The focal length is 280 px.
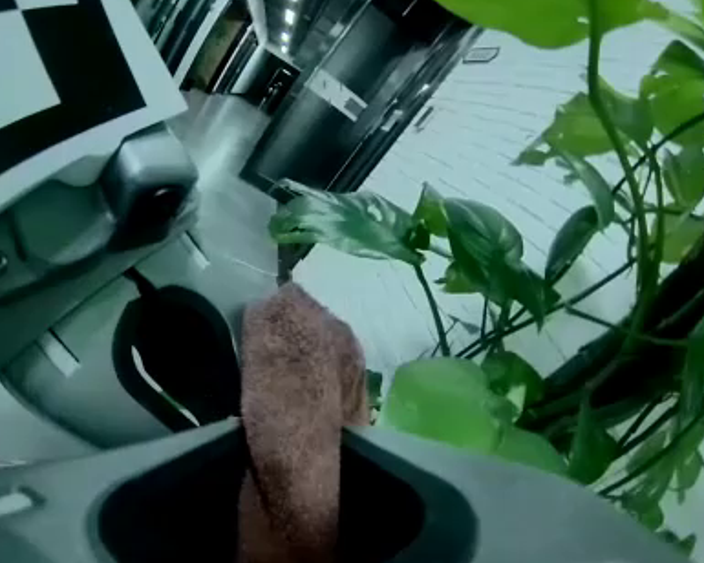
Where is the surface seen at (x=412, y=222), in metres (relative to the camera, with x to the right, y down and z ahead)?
(0.091, -0.088, 0.413)

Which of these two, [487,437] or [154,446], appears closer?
[154,446]

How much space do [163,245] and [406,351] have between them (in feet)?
2.700

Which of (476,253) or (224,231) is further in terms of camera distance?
(224,231)

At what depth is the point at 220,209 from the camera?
2121 millimetres

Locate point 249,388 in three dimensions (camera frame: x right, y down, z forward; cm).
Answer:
(-2.6, 2.9, 6.7)

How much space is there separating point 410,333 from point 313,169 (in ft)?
9.016

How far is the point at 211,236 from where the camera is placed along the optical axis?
1769 mm

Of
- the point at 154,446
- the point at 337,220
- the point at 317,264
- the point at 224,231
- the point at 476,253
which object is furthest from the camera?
the point at 224,231

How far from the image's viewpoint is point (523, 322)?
26.7 cm

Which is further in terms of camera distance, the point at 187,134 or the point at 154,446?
the point at 187,134

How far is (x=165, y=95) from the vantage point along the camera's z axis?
74 mm

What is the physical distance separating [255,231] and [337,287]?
129.4 centimetres

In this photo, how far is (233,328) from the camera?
4.72 inches

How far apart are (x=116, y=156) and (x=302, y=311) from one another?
0.078 meters

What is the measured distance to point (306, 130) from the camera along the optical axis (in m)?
2.811

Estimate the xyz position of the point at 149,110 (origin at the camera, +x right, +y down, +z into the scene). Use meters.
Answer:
(-0.066, -0.059, 0.068)

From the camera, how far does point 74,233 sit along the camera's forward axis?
5.9 centimetres

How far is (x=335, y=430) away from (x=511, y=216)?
90.3 cm

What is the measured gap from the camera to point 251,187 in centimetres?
295.9

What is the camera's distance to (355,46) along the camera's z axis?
7.986ft

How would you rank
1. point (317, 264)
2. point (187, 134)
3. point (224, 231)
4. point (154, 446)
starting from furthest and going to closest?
point (187, 134)
point (224, 231)
point (317, 264)
point (154, 446)

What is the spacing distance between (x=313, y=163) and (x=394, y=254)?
10.121ft
